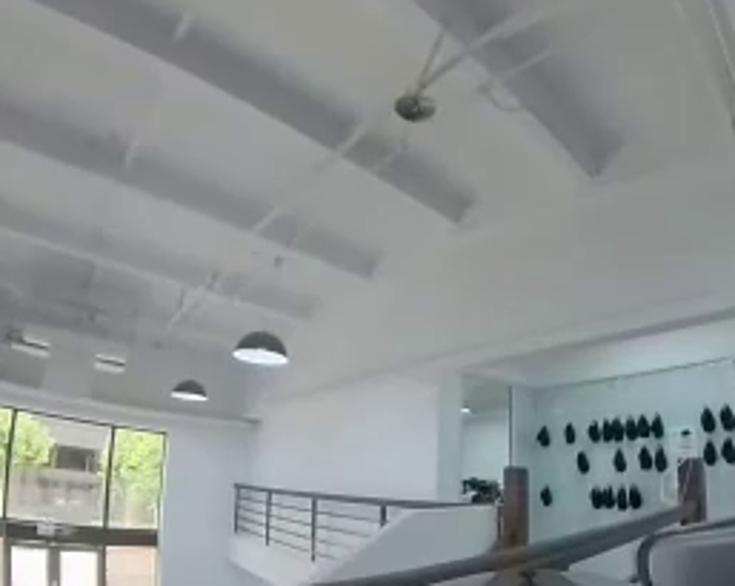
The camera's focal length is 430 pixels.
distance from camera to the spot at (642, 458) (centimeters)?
372.5 cm
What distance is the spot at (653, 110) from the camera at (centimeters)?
255.3 cm
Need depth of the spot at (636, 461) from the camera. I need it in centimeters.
376.5 cm
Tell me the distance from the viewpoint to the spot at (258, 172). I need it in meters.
4.245 m
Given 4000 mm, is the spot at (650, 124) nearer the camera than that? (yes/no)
yes
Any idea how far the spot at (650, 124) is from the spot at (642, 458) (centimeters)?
339.7 cm
